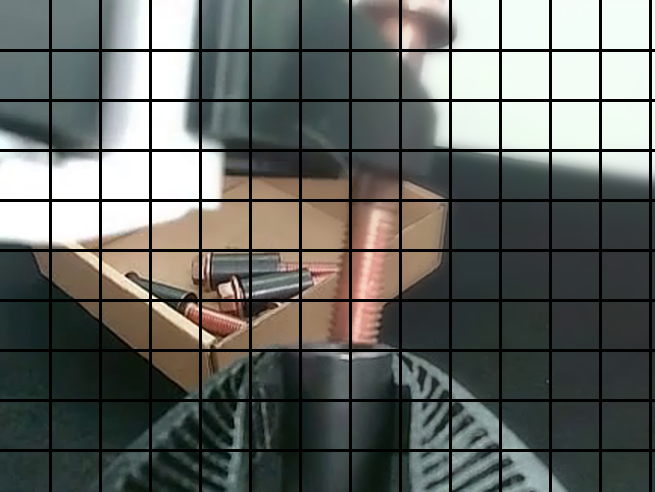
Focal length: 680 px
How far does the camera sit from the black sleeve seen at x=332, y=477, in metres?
0.111 m
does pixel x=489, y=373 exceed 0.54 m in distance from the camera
no
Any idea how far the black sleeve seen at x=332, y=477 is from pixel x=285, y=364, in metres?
0.021 m
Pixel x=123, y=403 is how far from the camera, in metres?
0.310 m
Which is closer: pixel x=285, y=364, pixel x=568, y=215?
pixel x=285, y=364
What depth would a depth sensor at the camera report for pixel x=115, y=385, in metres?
0.320 m
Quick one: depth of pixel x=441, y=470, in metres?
0.095 m
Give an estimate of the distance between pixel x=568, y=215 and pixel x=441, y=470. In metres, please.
0.378 m
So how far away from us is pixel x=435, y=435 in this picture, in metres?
0.102 m
